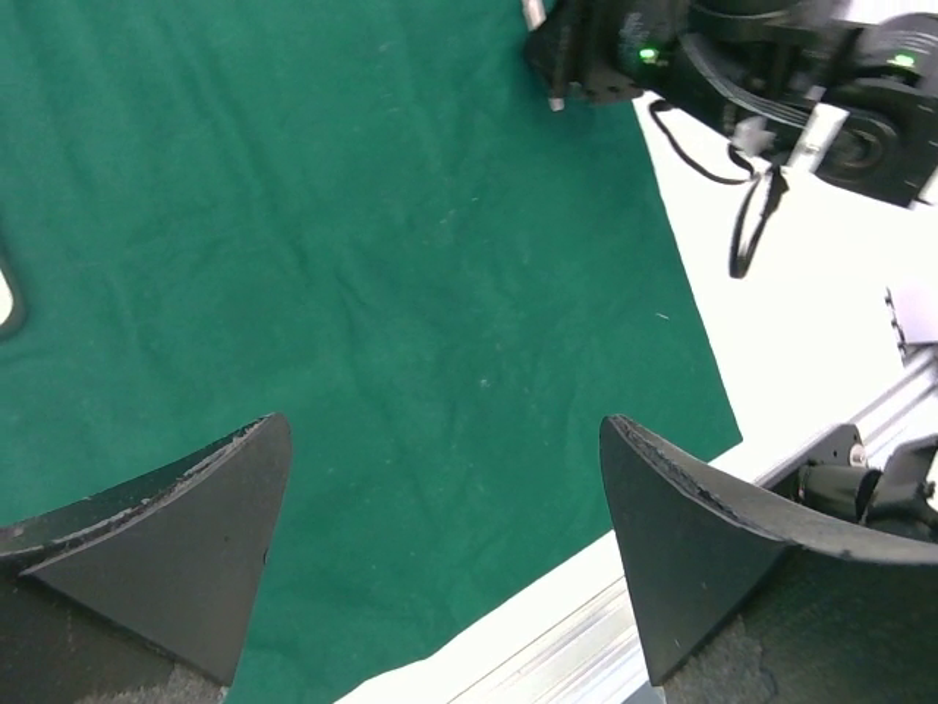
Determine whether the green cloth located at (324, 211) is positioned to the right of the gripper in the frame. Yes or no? no
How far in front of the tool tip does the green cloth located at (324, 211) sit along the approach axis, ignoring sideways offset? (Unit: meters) Something like 0.226 meters.
